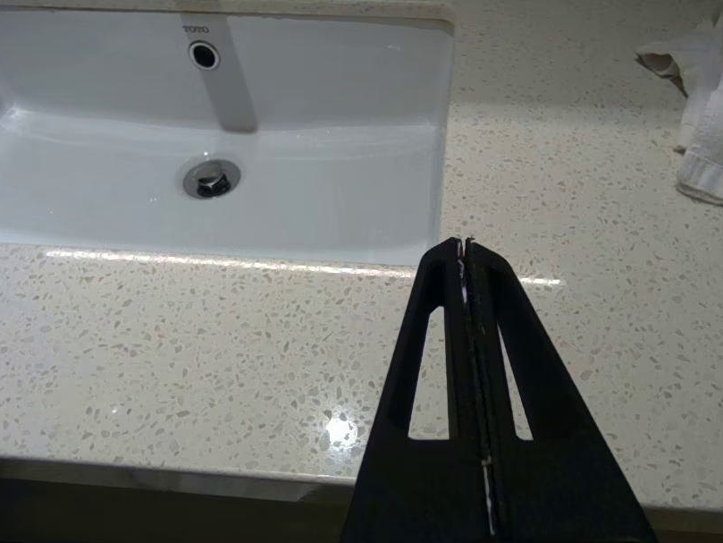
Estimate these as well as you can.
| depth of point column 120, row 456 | 250 mm |
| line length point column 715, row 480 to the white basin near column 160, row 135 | 592 mm |
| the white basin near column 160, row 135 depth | 632 mm |
